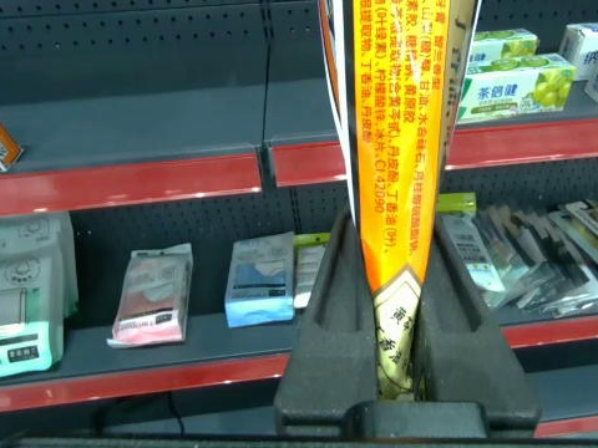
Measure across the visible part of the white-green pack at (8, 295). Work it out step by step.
True size ~ 23.5 cm
Opposite edges: (8, 240), (8, 375)
Size in pixels = 375 - 240 = 135 px
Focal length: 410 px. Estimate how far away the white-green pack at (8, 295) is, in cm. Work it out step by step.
Depth = focal length * true size / size in pixels = 410 * 23.5 / 135 = 71.4 cm
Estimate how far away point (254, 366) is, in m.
0.71
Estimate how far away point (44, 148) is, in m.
0.43
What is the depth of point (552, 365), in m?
1.07
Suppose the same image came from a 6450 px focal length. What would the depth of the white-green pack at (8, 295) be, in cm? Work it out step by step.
Depth = focal length * true size / size in pixels = 6450 * 23.5 / 135 = 1122.8 cm
